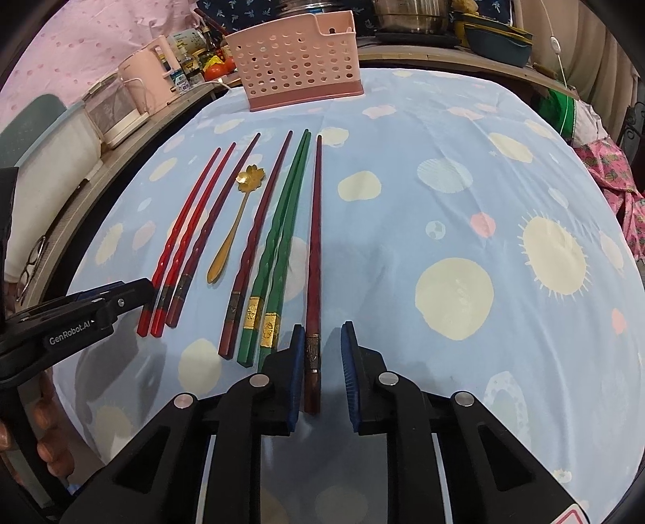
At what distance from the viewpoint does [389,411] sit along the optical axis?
0.066m

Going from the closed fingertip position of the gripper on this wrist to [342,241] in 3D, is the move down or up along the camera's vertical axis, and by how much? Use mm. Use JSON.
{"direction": "up", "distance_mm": 55}

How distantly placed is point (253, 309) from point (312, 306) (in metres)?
0.034

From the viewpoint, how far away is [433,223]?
0.487ft

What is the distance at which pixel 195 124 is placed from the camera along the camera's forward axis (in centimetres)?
36.8

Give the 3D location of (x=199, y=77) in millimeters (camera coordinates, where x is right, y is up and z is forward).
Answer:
(-481, 746, 652)

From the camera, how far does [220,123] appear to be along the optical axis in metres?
0.324

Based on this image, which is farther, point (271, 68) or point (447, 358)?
point (271, 68)

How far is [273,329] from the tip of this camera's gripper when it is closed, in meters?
0.029

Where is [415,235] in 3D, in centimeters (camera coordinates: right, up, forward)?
(5.6, 2.2, 14.7)

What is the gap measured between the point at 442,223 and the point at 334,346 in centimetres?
10.1

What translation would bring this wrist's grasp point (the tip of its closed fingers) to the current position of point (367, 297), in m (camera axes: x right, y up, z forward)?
(0.022, 0.022, 0.003)

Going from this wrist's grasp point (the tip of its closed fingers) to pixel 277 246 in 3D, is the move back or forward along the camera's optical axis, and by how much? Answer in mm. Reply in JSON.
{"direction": "forward", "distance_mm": 35}

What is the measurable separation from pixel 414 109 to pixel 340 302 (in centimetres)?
25.9

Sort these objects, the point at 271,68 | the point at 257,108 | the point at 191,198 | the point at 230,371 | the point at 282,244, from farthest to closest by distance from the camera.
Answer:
the point at 257,108 > the point at 271,68 > the point at 191,198 > the point at 282,244 > the point at 230,371

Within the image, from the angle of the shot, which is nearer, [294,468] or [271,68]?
[294,468]

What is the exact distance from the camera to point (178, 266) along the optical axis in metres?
0.173

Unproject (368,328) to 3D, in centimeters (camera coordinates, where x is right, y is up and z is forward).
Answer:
(2.2, -2.9, 12.3)

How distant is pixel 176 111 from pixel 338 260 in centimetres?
56.7

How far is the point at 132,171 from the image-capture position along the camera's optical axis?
349mm

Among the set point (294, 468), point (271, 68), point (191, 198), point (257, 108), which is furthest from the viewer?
point (257, 108)

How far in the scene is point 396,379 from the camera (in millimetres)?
75

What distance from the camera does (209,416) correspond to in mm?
64

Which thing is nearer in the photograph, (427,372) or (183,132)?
(427,372)

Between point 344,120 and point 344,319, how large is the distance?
22.8cm

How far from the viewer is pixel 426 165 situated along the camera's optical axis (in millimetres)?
180

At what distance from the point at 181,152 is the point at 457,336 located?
0.403 m
